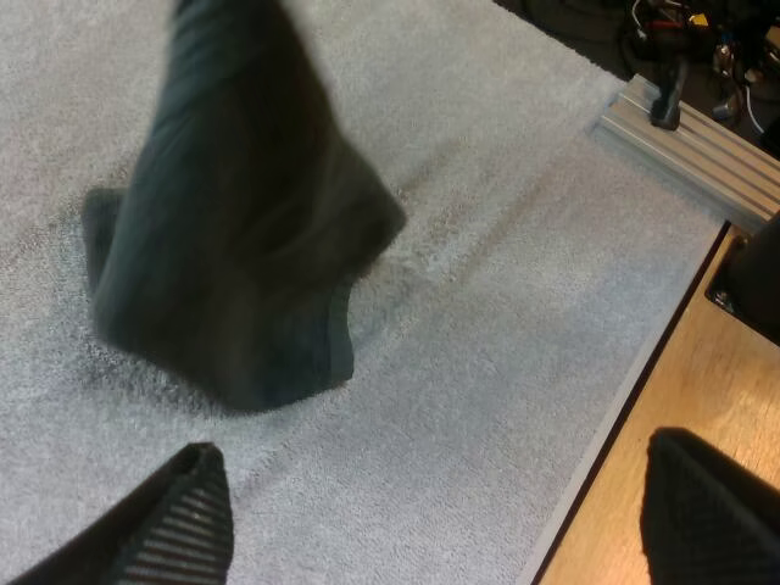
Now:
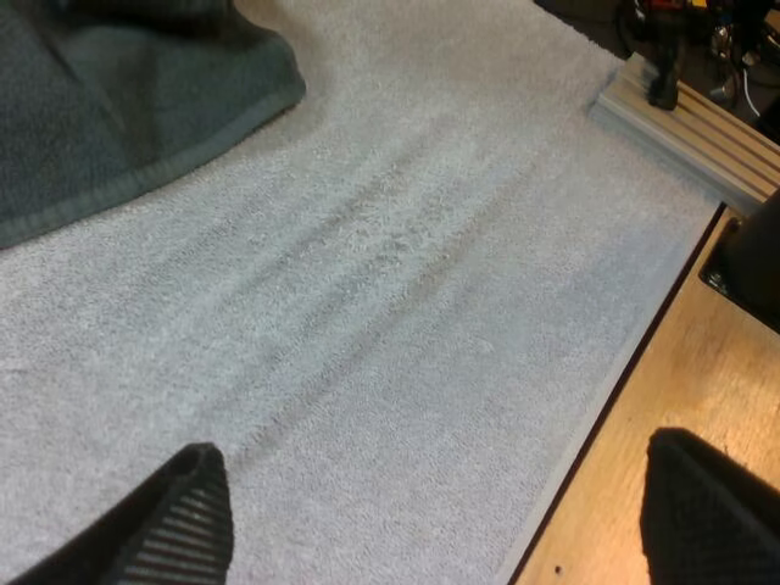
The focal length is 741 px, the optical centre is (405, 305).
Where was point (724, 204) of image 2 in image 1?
[729, 222]
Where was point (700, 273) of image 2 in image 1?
[706, 292]
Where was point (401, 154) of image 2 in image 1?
[406, 178]
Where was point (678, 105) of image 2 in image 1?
[680, 125]
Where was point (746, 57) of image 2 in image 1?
[748, 74]
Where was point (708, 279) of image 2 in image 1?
[714, 298]
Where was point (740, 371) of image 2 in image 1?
[748, 389]
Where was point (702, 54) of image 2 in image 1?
[704, 72]
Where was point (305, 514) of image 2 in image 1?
[315, 539]
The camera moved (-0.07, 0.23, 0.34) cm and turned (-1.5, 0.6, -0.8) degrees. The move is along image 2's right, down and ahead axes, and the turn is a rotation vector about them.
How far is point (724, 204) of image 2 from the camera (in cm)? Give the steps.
In image 1: (729, 222)
Lens distortion: small
Without the rotation = (729, 222) rotated by (1.5, -0.6, 0.8) degrees = (722, 207)
Parallax in y = 207 - 204 = 3 px, too small to triangulate
Depth ≈ 55.5 cm
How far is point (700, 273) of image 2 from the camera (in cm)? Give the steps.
In image 1: (706, 292)
Lens distortion: small
Without the rotation = (706, 292) rotated by (1.5, -0.6, 0.8) degrees = (697, 277)
Parallax in y = 277 - 273 = 4 px, too small to triangulate
Depth ≈ 50.9 cm
